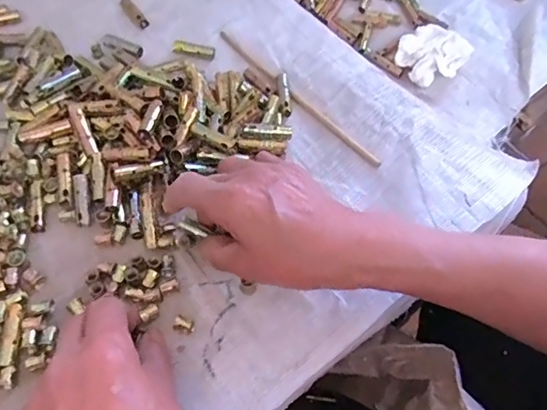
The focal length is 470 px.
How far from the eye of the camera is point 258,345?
321mm

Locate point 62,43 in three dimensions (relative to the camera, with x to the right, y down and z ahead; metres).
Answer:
(-0.210, -0.161, 0.475)

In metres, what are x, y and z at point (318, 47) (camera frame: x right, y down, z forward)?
(0.044, -0.156, 0.469)

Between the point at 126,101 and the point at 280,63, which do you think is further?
the point at 280,63

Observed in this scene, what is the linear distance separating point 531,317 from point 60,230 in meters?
0.33

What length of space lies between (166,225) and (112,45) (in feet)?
0.71

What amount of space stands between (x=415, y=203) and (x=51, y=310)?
0.914ft

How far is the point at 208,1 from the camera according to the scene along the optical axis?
0.51 meters

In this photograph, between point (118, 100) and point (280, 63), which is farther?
point (280, 63)

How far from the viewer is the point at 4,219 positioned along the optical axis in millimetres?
360

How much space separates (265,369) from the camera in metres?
0.32

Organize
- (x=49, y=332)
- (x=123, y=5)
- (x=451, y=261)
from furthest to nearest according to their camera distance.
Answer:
(x=123, y=5)
(x=49, y=332)
(x=451, y=261)

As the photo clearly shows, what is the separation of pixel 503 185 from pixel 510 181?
0.01 meters

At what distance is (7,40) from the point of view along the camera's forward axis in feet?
1.49

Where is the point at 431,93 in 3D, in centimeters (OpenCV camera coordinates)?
(15.7, -11.0, 46.9)

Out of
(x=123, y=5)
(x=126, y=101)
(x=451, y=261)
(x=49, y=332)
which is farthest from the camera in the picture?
(x=123, y=5)

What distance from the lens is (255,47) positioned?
18.68 inches

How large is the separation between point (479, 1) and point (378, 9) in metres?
0.11

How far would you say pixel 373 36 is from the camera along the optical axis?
0.51m

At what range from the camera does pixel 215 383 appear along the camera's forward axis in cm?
30.6

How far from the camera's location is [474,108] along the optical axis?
0.46 metres

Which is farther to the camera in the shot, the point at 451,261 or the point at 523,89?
the point at 523,89
